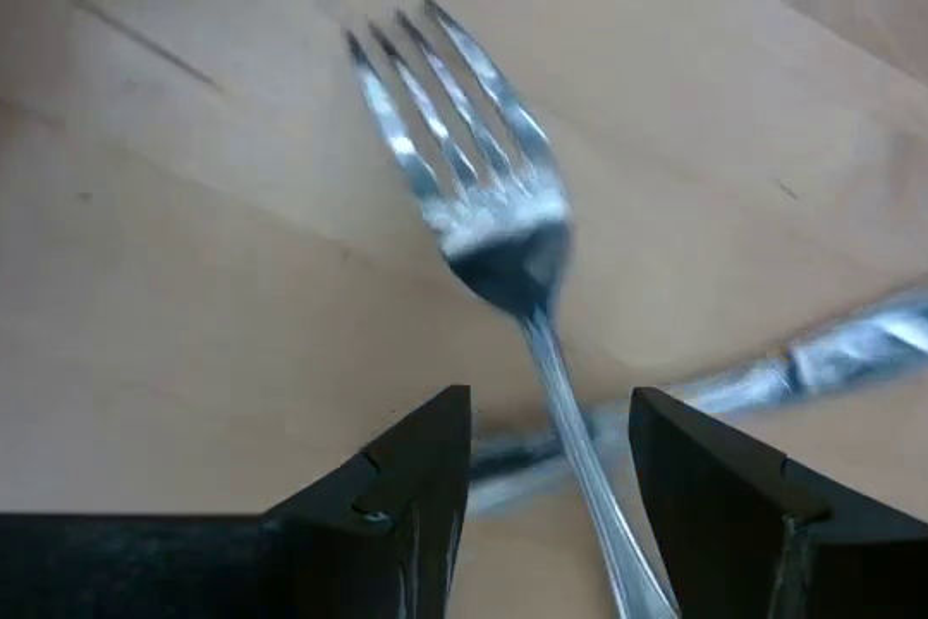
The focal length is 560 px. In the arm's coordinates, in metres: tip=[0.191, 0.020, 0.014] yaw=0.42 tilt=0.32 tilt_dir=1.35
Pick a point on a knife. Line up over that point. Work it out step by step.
Knife: pixel (873, 344)
Where the gripper would land: (507, 386)
Error right in the picture ≈ 0.094 m
Error up in the picture ≈ 0.009 m
Picture right, in the arm's axes = (cos(yaw), sin(yaw)) = (cos(0.42), sin(0.42)) = (0.913, 0.408)
Picture up, in the arm's axes = (-sin(yaw), cos(yaw)) = (-0.408, 0.913)
Move = error right * picture right + error up * picture up = 0.094 * (0.913, 0.408) + 0.009 * (-0.408, 0.913) = (0.082, 0.047) m
Target = tip + move = (0.191, 0.020) + (0.082, 0.047) = (0.273, 0.067) m
Distance to move = sqrt(0.082^2 + 0.047^2) = 0.095 m
Lined up already (within 0.02 m)? 0.095 >= 0.02, so no
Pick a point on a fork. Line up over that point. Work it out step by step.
Fork: pixel (478, 189)
Where the gripper would land: (507, 386)
Error right in the picture ≈ -0.007 m
Error up in the picture ≈ 0.046 m
Picture right, in the arm's axes = (cos(yaw), sin(yaw)) = (cos(0.42), sin(0.42)) = (0.913, 0.408)
Picture up, in the arm's axes = (-sin(yaw), cos(yaw)) = (-0.408, 0.913)
Move = error right * picture right + error up * picture up = -0.007 * (0.913, 0.408) + 0.046 * (-0.408, 0.913) = (-0.025, 0.039) m
Target = tip + move = (0.191, 0.020) + (-0.025, 0.039) = (0.166, 0.059) m
Distance to move = sqrt((-0.025)^2 + 0.039^2) = 0.046 m
Lined up already (within 0.02 m)? 0.046 >= 0.02, so no
